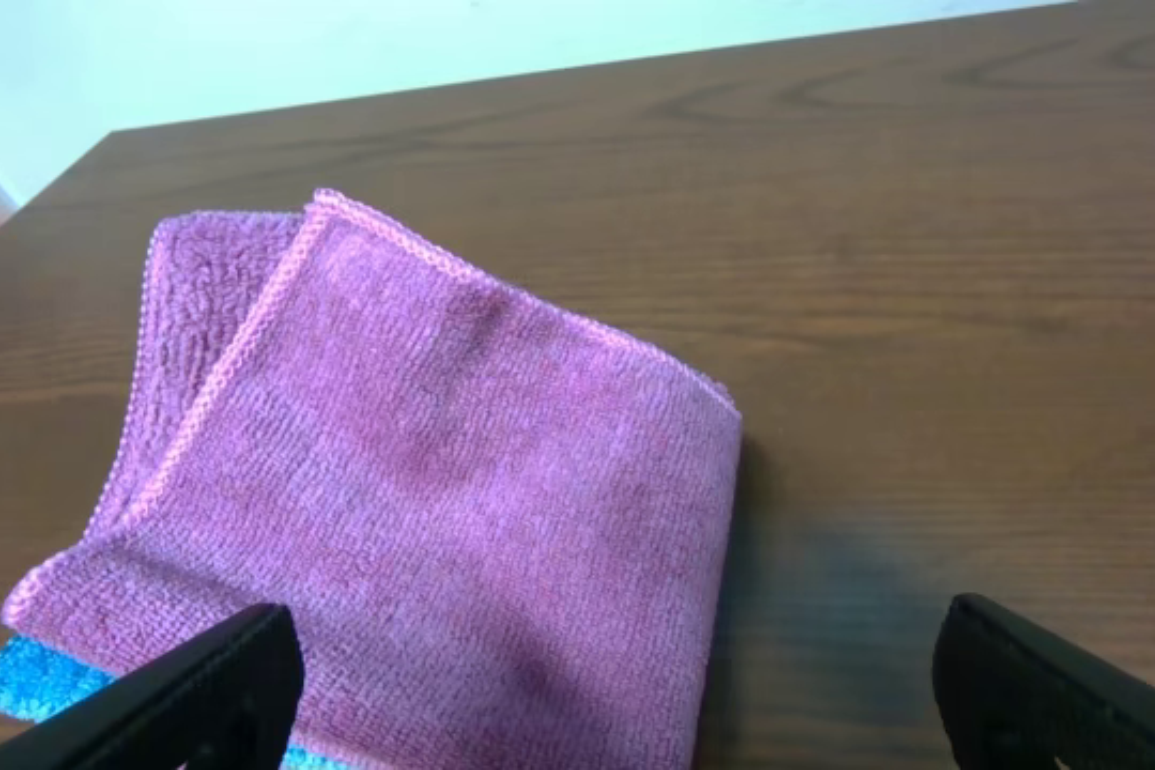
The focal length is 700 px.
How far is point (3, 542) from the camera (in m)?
0.309
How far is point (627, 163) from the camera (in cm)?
45.0
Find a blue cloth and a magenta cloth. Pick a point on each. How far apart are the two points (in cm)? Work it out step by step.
Blue cloth: at (31, 683), depth ≈ 16.9 cm
Magenta cloth: at (424, 463), depth ≈ 17.3 cm
Gap in the image plane ≈ 11.0 cm
Depth gap = 17.3 − 16.9 = 0.4 cm
Straight-line distance = √(gap in the image plane² + depth gap²) = √(11.0² + 0.4²) = 11.0 cm
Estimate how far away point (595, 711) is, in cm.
15.7
